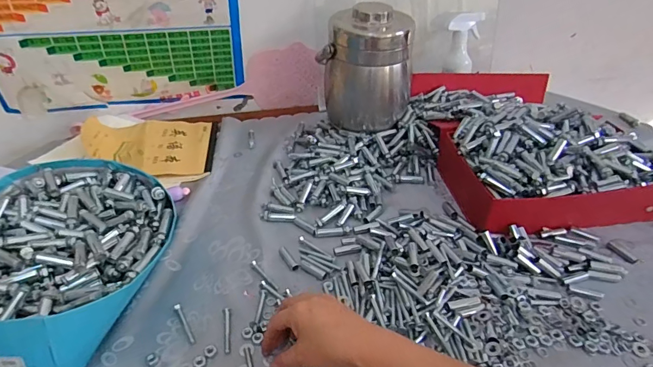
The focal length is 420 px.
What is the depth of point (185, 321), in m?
0.499
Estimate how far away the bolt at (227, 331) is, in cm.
49.3
